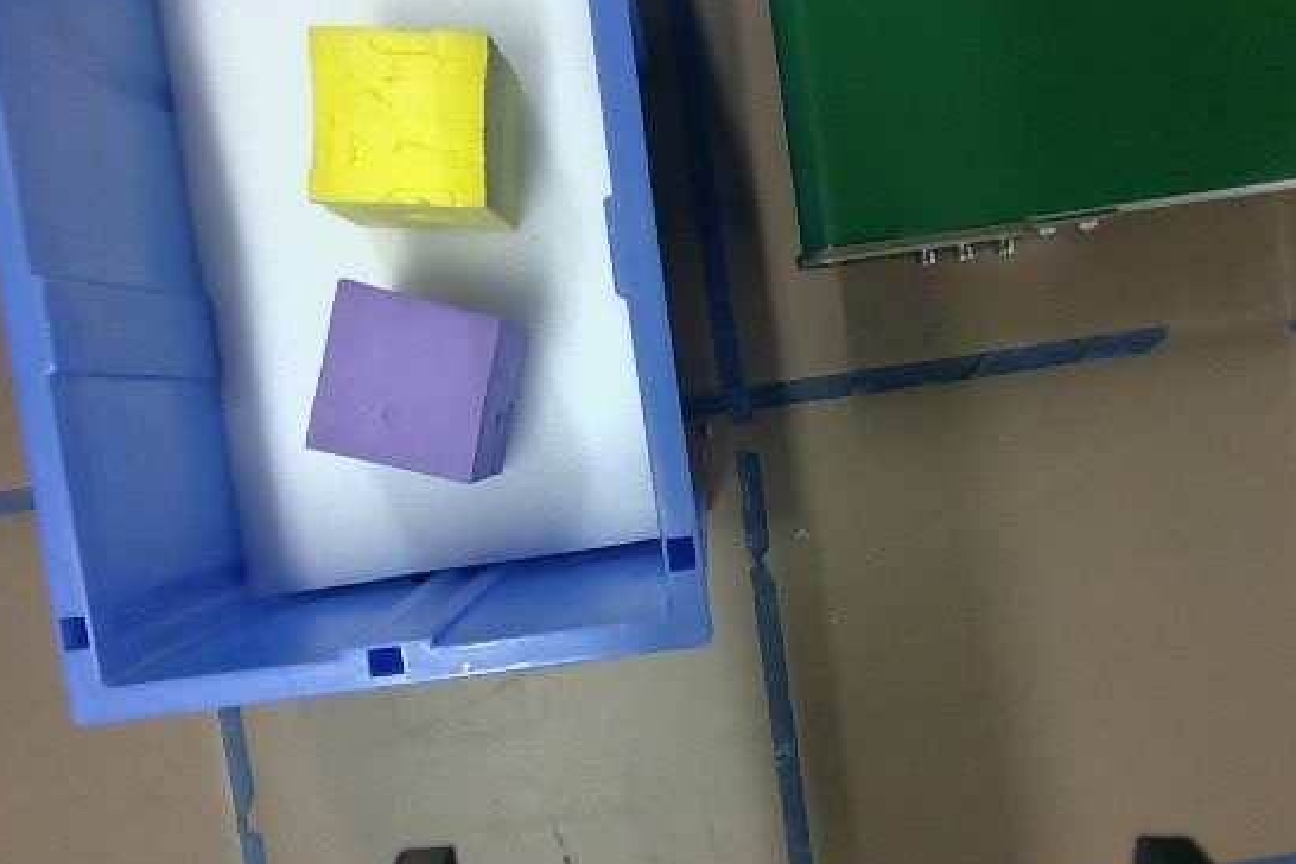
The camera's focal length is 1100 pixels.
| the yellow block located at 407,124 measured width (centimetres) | 7.1 |
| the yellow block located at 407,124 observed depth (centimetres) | 36.6 |
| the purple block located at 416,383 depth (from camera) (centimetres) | 36.9 |
